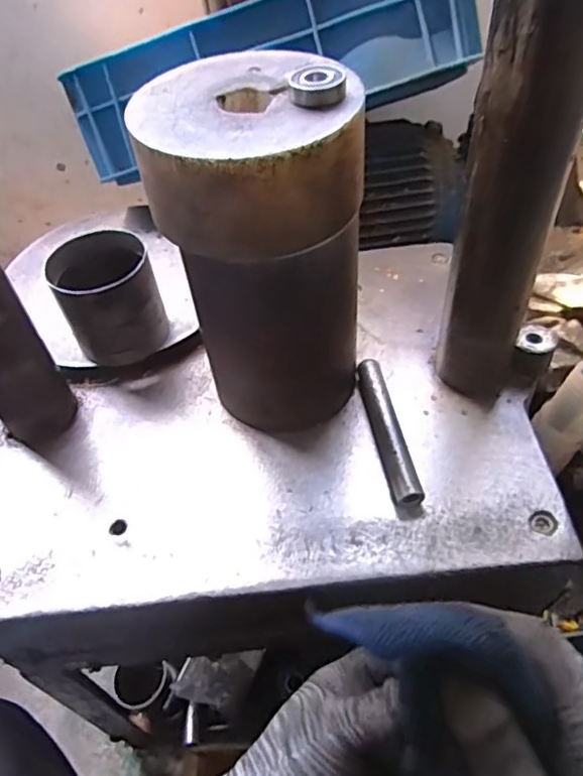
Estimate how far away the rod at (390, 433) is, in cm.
49.2
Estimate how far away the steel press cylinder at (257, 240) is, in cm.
45.2
